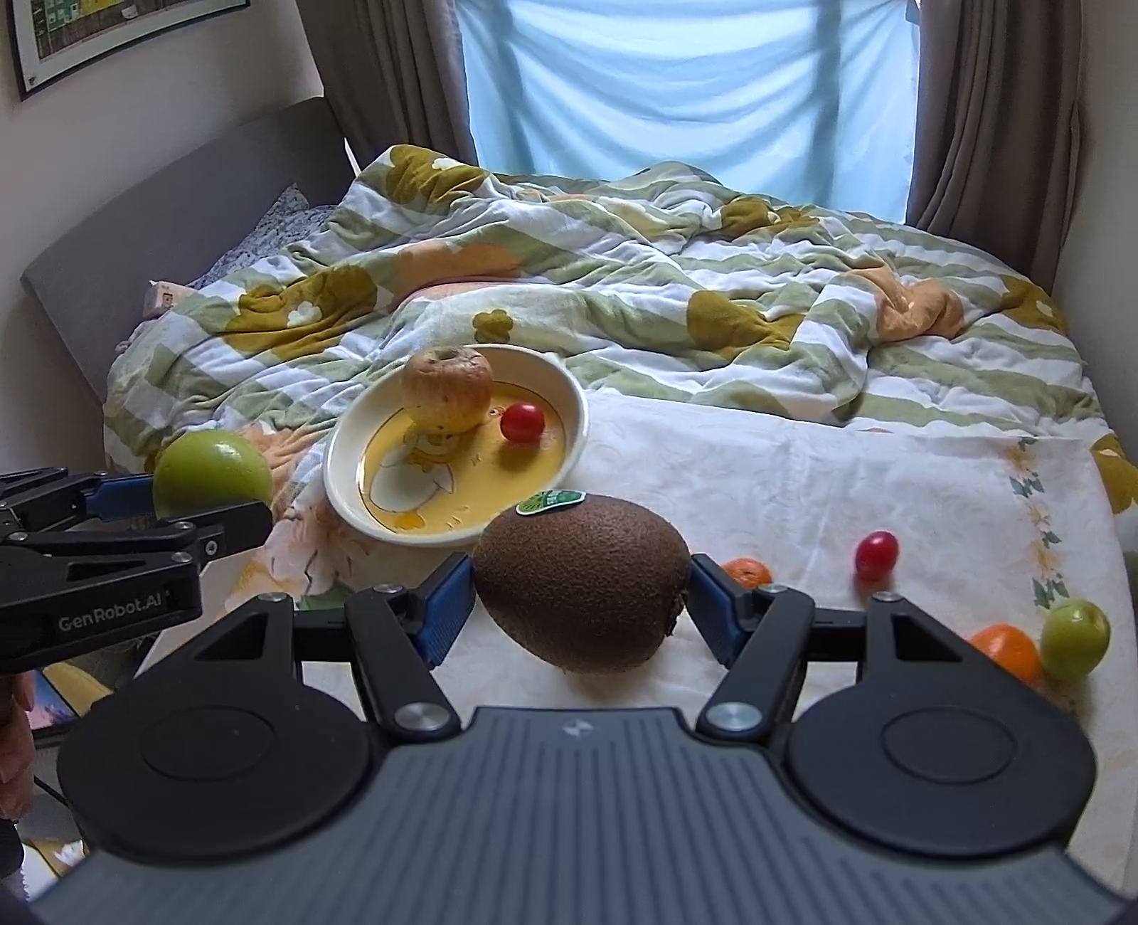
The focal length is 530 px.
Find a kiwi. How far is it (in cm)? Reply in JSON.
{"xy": [587, 585], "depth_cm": 11.3}
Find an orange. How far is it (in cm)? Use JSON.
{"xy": [1005, 650], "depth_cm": 19.2}
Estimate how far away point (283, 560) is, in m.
0.334
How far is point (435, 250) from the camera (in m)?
0.904
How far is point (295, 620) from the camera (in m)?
0.081
